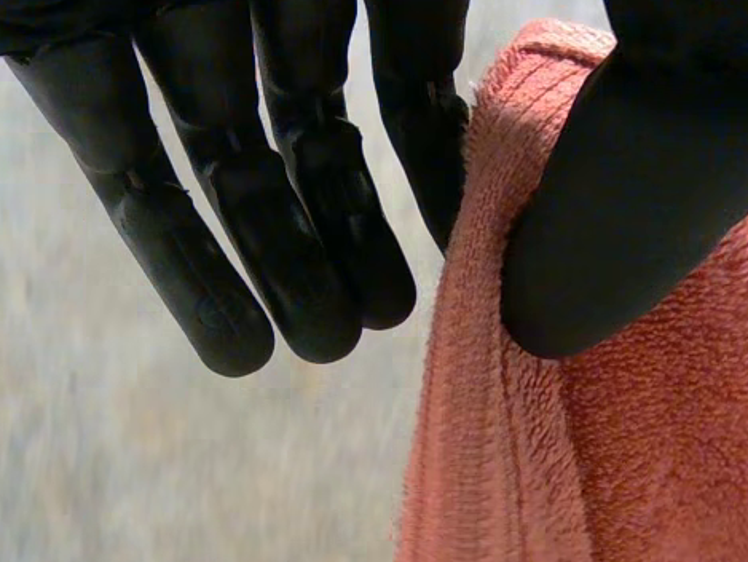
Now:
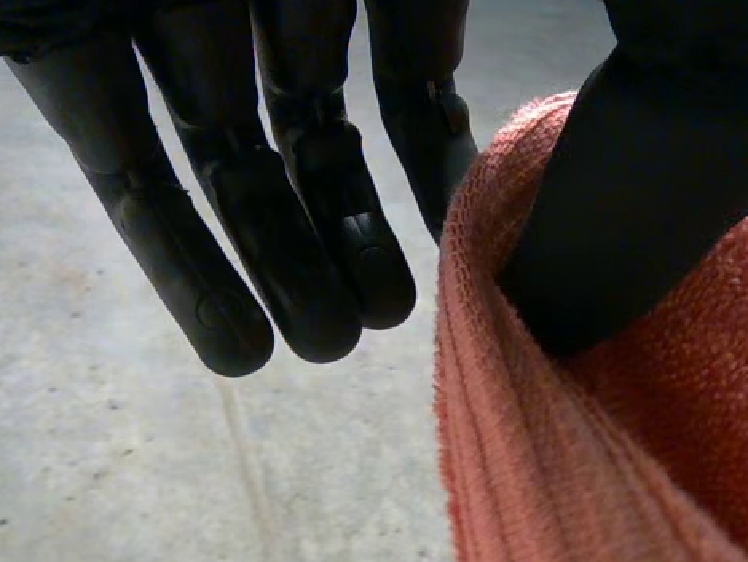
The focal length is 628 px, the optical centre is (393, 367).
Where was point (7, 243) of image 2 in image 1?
out of view
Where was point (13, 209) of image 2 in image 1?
out of view
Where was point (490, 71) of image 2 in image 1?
out of view
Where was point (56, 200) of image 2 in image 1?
out of view
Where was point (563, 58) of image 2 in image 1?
out of view
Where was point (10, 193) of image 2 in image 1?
out of view
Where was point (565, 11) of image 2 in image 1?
out of view
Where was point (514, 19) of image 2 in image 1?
out of view
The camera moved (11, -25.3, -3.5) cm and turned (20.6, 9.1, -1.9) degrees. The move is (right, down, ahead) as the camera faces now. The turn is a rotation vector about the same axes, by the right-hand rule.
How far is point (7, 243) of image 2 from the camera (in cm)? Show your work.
Same point in image 1: out of view, so can't triangulate
Depth by eye ≈ 81.4 cm
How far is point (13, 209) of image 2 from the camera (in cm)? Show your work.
Same point in image 1: out of view, so can't triangulate
Depth by eye ≈ 83.9 cm
